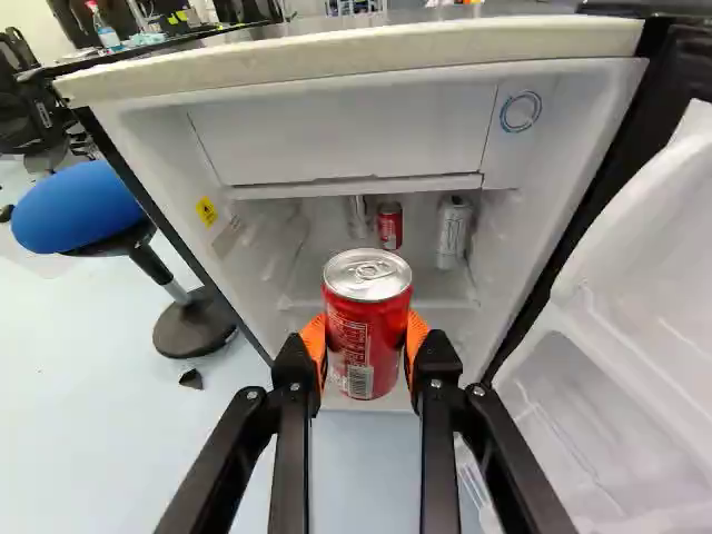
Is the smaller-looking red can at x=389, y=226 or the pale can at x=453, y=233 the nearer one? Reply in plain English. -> The pale can, by the look of it.
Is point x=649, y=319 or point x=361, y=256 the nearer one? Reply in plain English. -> Point x=361, y=256, by the look of it.
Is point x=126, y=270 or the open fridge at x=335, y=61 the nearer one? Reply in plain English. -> The open fridge at x=335, y=61, by the look of it.
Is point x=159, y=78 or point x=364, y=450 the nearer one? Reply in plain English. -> Point x=159, y=78, by the look of it.
